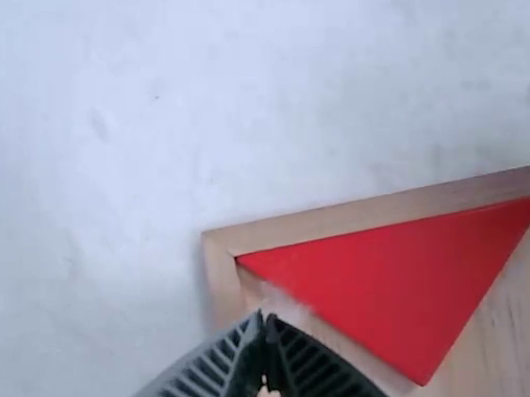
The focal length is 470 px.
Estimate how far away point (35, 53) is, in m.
0.169
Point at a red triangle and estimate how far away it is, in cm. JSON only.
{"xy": [395, 287], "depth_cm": 14.6}
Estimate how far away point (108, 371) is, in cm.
15.4
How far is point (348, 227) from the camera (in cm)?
14.9
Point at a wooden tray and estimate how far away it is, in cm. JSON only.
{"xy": [219, 277], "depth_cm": 15.0}
